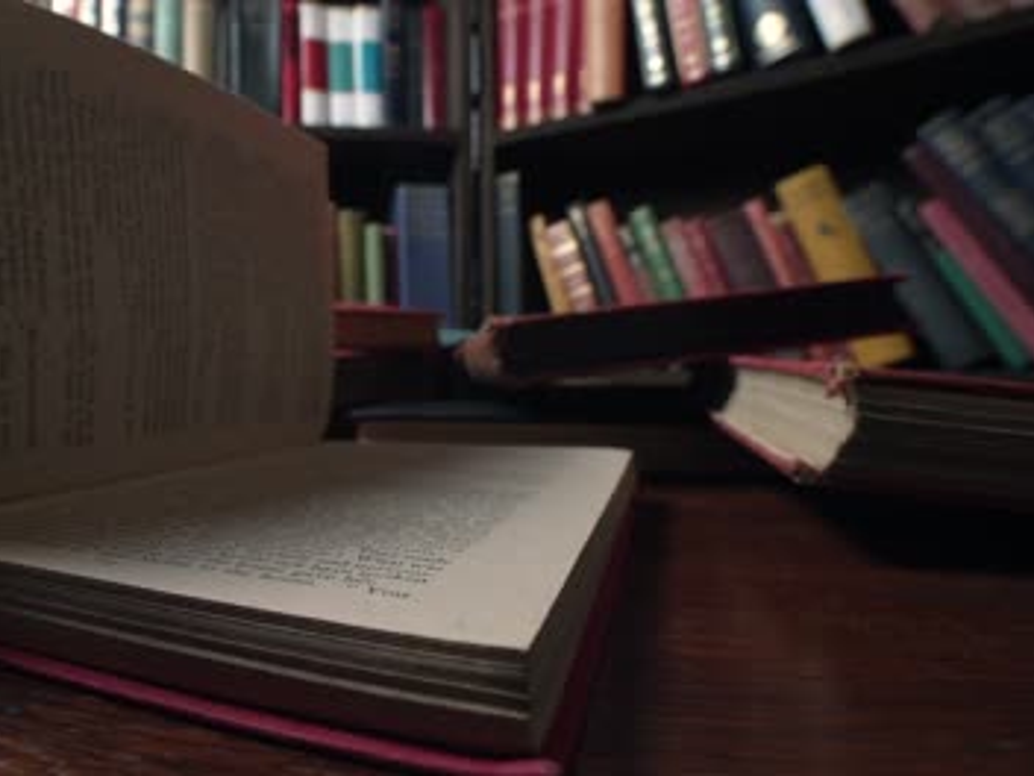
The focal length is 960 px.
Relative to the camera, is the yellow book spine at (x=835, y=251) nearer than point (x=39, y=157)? no
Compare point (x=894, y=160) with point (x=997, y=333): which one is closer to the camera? point (x=997, y=333)
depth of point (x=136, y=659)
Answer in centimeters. 31.7 cm
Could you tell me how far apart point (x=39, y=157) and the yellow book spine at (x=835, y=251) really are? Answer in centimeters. 75.0 cm
